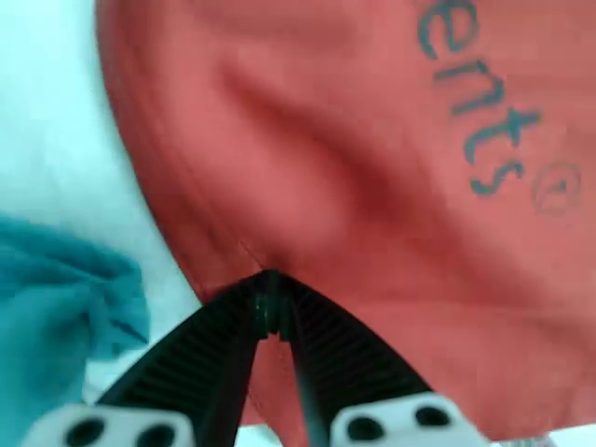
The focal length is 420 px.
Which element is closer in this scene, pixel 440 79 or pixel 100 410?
pixel 100 410

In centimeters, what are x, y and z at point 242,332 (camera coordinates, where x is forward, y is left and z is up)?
(10.3, 1.1, -2.8)

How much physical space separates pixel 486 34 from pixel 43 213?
0.410 feet

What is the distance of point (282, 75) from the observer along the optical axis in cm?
10.6

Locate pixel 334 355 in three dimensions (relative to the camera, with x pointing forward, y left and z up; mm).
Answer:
(93, -10, -30)

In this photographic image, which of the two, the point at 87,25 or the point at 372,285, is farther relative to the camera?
the point at 372,285

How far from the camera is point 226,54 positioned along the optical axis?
102 mm

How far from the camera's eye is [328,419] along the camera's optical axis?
0.254 feet

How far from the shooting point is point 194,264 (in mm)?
123

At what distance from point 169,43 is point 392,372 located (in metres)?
0.088

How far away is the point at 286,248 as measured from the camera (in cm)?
12.5

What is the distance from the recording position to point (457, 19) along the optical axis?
4.23 inches

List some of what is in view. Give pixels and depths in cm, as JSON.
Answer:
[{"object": "red cloth", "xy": [372, 141], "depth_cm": 11.5}]

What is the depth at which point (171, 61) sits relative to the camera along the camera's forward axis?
0.099m

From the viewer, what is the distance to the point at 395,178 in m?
0.121

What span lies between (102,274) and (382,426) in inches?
3.39
